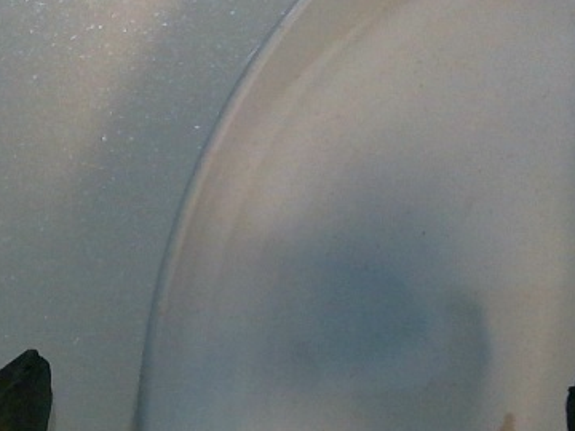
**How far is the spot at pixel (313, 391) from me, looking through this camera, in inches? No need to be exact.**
4 inches

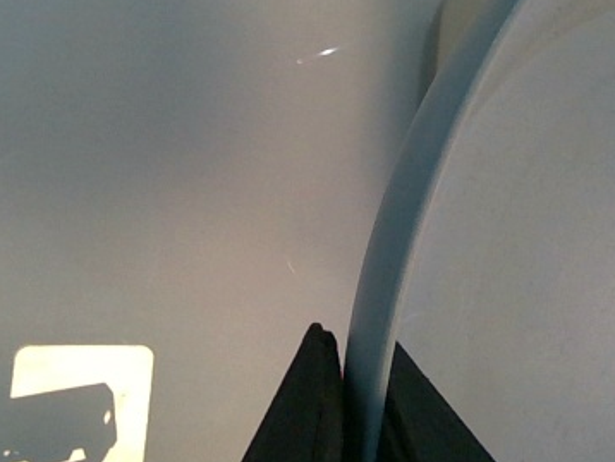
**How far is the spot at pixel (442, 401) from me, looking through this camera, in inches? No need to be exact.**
3 inches

